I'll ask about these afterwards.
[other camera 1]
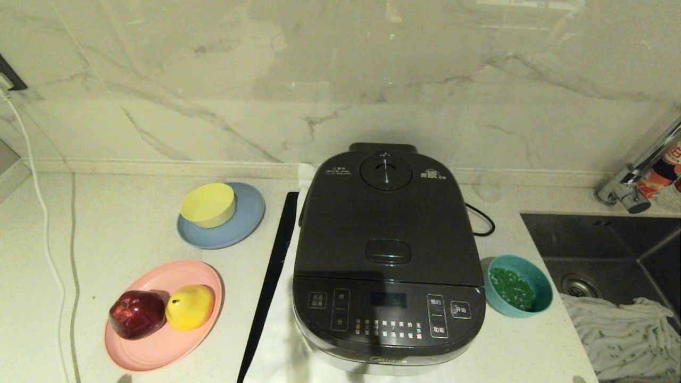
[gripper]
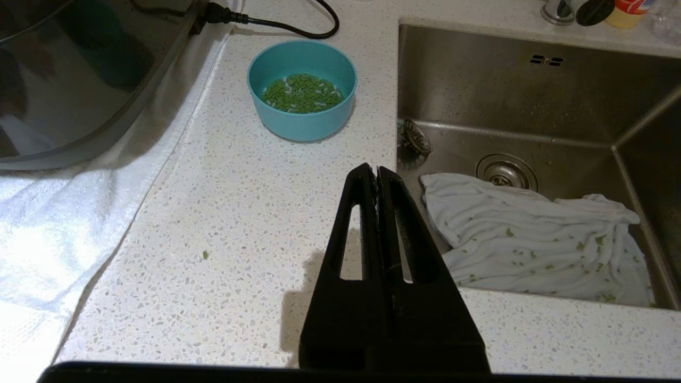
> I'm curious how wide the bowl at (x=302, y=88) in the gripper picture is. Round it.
roughly 4 in
